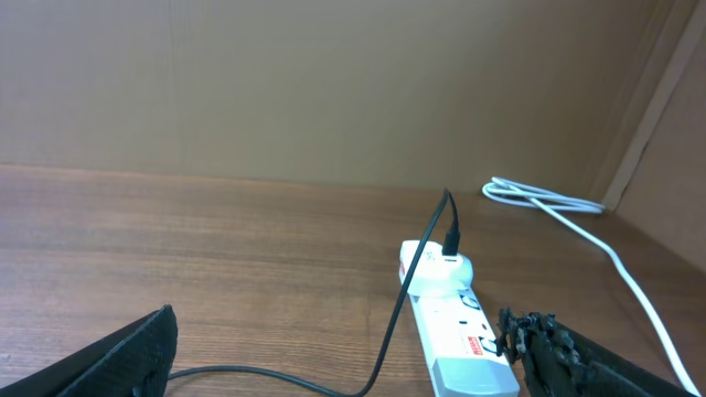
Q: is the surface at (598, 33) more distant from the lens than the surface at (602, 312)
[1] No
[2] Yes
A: [2] Yes
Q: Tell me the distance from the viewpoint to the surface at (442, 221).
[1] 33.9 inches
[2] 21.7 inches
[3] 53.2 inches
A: [2] 21.7 inches
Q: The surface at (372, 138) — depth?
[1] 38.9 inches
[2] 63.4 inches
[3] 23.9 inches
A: [3] 23.9 inches
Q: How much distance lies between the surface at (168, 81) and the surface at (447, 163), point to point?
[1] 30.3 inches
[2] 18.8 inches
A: [2] 18.8 inches
